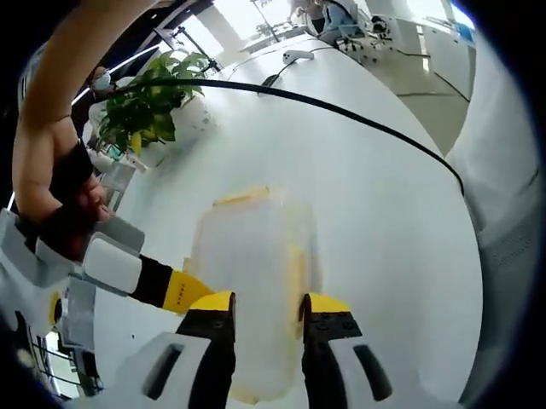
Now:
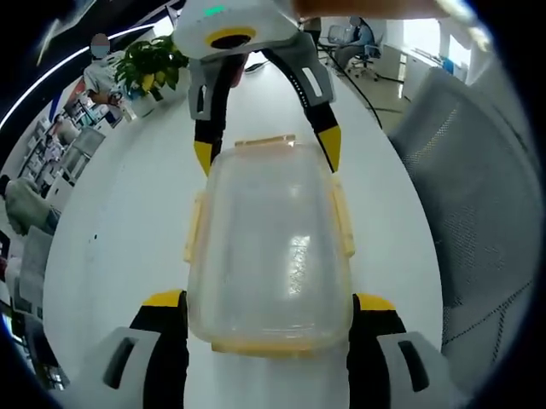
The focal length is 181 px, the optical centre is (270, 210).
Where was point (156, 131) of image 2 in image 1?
[165, 205]
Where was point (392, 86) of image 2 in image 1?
[417, 63]
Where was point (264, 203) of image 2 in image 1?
out of view
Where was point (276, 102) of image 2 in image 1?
[310, 167]
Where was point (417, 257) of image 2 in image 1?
out of view
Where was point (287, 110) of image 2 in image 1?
[329, 191]
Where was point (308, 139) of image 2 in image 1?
[366, 283]
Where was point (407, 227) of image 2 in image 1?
out of view
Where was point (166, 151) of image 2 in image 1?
[176, 255]
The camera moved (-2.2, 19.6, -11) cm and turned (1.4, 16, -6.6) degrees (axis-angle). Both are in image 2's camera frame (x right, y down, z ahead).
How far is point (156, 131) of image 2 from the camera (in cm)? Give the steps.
In image 1: (165, 205)
Lens distortion: too large to triangulate
Depth by eye: about 42.1 cm
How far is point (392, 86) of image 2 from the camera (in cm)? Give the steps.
In image 1: (417, 63)
Lens distortion: too large to triangulate
Depth by eye: about 200.0 cm
